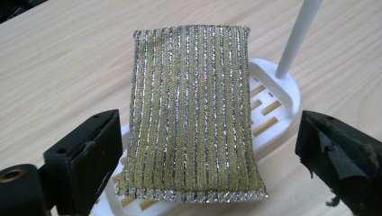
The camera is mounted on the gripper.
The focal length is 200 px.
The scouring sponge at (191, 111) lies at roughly 13 cm from the camera.
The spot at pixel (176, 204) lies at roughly 14 cm from the camera.
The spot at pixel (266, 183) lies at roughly 14 cm from the camera.
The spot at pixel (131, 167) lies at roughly 12 cm from the camera.
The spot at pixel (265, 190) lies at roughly 12 cm from the camera.
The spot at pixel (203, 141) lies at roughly 12 cm from the camera.
